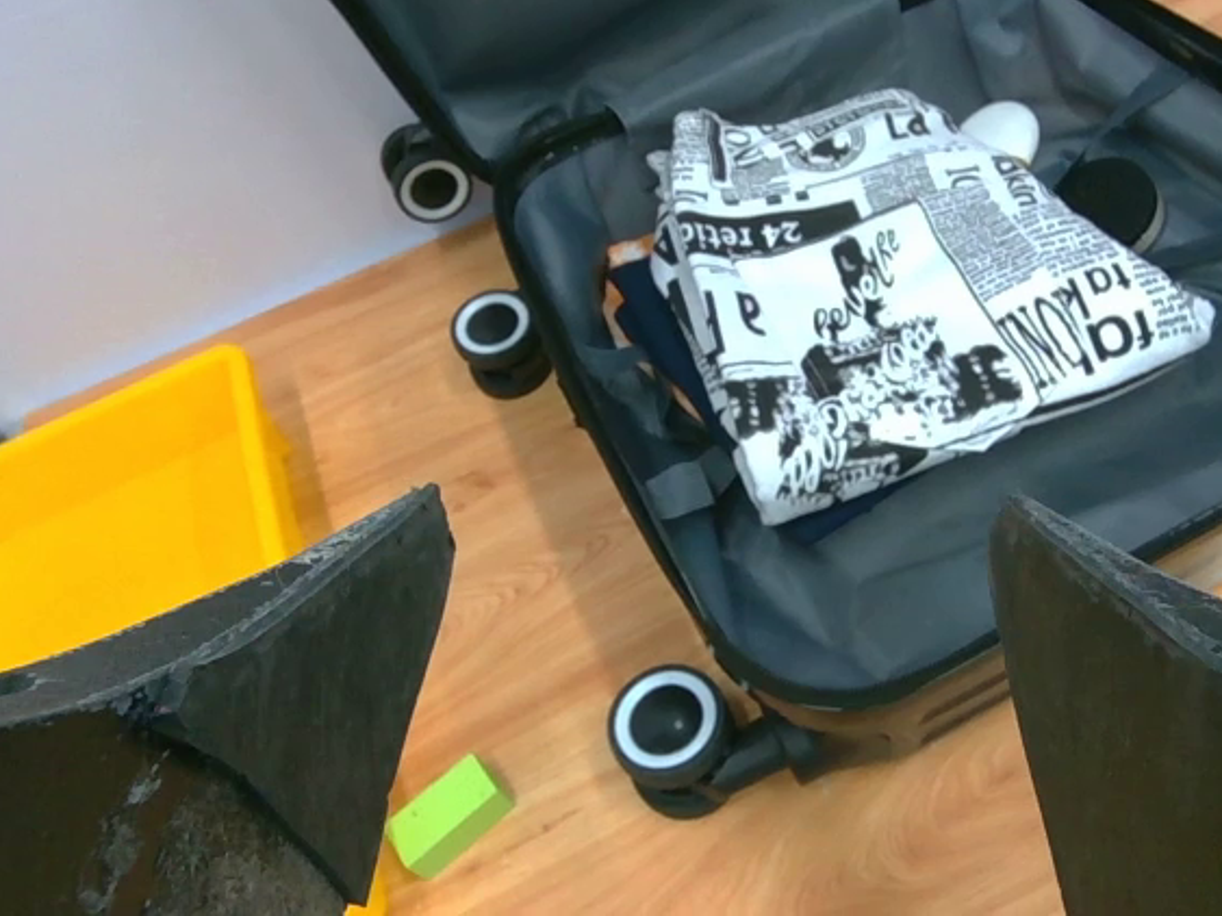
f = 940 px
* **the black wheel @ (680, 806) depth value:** 41.5 cm.
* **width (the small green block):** 3.3 cm.
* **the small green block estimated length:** 5.1 cm.
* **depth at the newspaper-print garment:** 46.6 cm.
